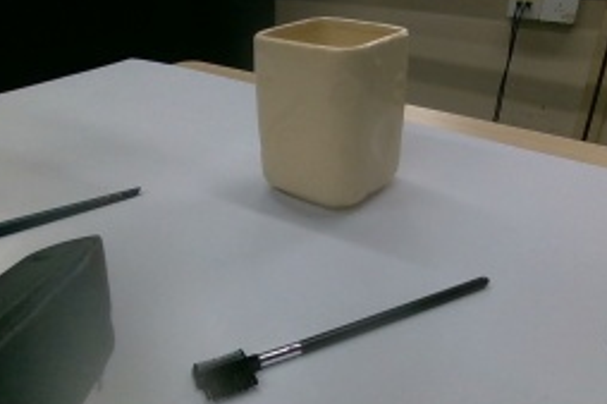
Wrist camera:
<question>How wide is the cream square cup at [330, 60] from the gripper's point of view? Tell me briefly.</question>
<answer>About 96 mm across.</answer>
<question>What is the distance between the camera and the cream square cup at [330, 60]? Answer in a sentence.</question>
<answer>It's about 297 mm away.</answer>
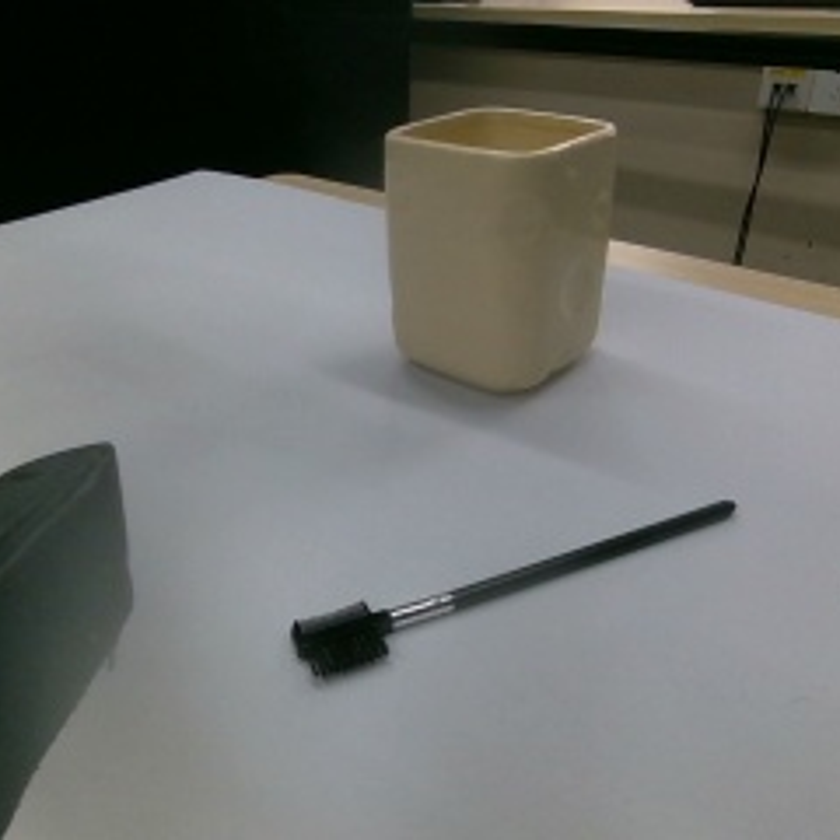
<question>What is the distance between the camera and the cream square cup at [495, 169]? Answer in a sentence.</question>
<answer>It's about 290 mm away.</answer>
